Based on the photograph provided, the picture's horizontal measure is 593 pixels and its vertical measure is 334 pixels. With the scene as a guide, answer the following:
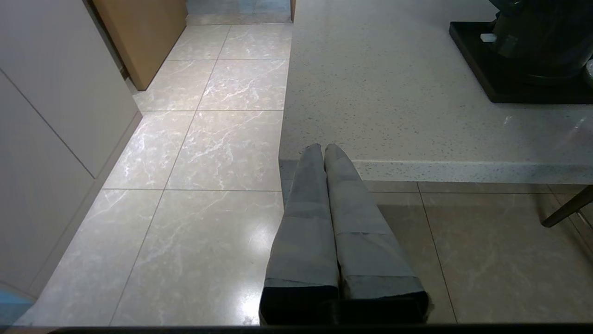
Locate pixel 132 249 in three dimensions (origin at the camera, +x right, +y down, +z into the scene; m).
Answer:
(-0.664, 0.312, 1.214)

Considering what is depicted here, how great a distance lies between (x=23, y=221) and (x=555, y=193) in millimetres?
2126

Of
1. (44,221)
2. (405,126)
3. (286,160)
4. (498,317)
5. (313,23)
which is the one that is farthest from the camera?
(44,221)

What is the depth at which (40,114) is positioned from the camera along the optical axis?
1.09 meters

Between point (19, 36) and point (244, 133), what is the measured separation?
0.95 m

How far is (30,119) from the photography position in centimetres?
105.6

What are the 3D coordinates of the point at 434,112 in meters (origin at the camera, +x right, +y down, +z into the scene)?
(0.199, -0.085, 0.429)

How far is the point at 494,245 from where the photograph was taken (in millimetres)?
1177

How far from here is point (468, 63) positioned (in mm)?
504

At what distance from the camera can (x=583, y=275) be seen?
42.79 inches

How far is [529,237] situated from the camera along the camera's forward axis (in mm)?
1190

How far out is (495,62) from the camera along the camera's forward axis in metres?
0.48

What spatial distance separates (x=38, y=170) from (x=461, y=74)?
1.36 metres

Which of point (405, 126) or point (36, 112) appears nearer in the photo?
point (405, 126)

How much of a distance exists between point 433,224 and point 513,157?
0.96 meters

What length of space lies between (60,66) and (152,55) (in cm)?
91.0

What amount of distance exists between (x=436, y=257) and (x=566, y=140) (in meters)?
0.88

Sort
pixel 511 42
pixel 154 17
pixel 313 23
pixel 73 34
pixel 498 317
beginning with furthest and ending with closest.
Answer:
1. pixel 154 17
2. pixel 73 34
3. pixel 498 317
4. pixel 313 23
5. pixel 511 42

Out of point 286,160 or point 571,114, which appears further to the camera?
point 571,114

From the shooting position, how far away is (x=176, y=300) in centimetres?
108.1

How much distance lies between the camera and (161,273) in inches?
45.07

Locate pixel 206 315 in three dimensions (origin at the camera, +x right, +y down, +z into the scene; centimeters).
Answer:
(-31.1, 50.0, 104.6)

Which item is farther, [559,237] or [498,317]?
[559,237]
